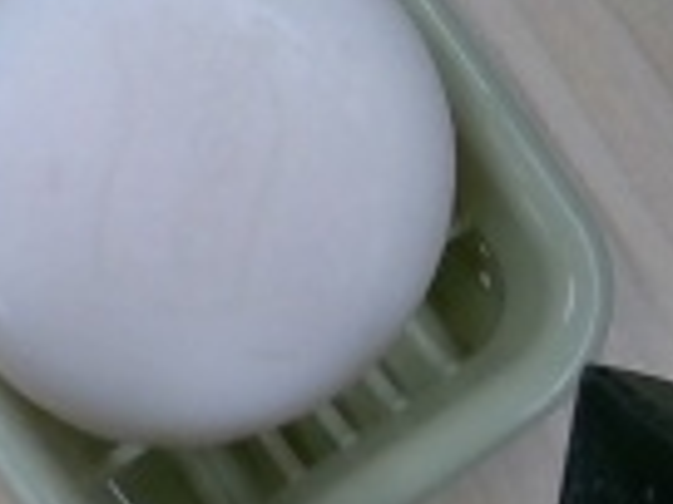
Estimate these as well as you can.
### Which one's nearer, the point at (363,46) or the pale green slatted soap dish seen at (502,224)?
the point at (363,46)

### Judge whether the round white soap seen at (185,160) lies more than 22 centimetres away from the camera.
nope

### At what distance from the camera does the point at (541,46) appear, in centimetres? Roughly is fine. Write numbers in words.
nineteen centimetres

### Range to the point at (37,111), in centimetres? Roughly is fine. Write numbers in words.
twelve centimetres

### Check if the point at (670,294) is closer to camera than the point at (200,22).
nope

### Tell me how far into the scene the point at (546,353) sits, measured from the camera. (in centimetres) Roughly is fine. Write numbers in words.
fifteen centimetres

